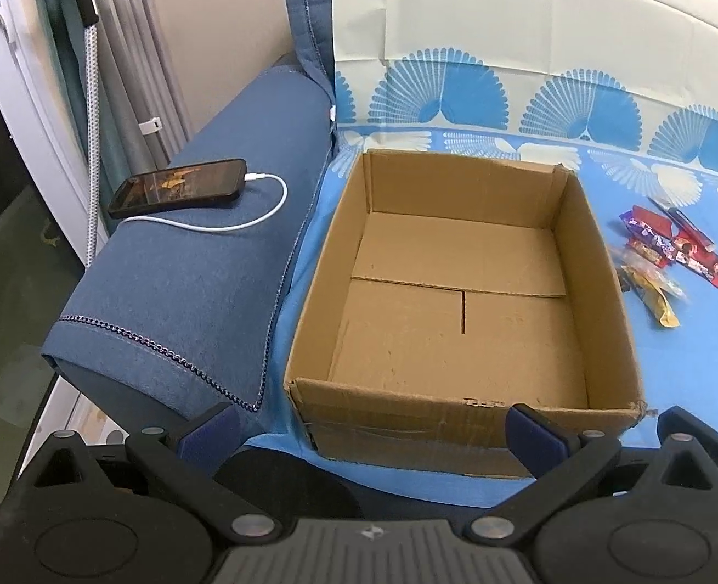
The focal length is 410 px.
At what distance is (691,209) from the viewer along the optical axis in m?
0.555

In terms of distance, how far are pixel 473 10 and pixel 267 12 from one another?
48.3cm

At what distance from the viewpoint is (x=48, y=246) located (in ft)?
3.026

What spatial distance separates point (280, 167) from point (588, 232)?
371 mm

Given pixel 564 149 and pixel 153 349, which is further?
pixel 564 149

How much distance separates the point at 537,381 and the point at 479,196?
0.253 metres

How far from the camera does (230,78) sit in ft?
2.979

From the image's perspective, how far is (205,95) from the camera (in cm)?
94.6

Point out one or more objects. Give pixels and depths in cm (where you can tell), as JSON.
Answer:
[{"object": "black smartphone", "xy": [177, 187], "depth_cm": 39.9}, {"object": "white cable", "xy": [284, 190]}, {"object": "brown corrugated cardboard box", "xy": [600, 248], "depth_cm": 35.8}]

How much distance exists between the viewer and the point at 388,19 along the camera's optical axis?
1.973 feet

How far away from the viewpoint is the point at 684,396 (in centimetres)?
35.0

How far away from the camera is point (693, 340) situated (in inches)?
15.58

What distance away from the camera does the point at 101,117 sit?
0.662m

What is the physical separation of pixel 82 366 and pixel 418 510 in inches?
12.42

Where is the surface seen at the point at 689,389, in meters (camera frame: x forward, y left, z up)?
(0.354, -0.390, -0.112)

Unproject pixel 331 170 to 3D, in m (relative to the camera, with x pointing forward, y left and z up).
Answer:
(0.686, 0.048, 0.211)

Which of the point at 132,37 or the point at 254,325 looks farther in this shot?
the point at 132,37

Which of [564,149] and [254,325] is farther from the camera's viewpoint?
[564,149]
